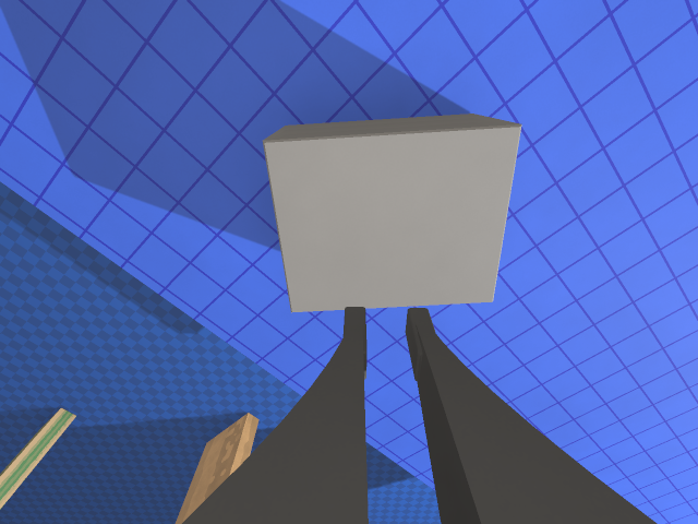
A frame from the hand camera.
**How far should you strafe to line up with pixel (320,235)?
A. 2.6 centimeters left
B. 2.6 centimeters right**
A.

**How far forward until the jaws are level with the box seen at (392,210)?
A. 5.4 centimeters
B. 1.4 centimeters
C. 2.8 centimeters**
A.

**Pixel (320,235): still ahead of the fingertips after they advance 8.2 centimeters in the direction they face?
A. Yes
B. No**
B.

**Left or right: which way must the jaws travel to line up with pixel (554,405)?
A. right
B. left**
A.

